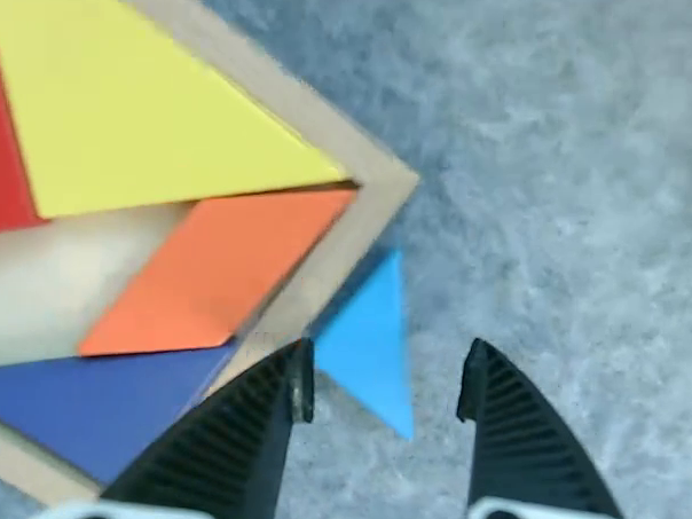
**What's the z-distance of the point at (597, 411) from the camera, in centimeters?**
14.3 centimeters

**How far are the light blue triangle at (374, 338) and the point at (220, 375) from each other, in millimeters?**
39 millimeters

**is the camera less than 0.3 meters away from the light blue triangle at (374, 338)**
yes

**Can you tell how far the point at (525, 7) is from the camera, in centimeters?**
12.3 centimeters

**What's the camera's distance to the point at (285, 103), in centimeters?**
11.5 centimeters

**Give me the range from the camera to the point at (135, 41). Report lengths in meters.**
0.109 meters

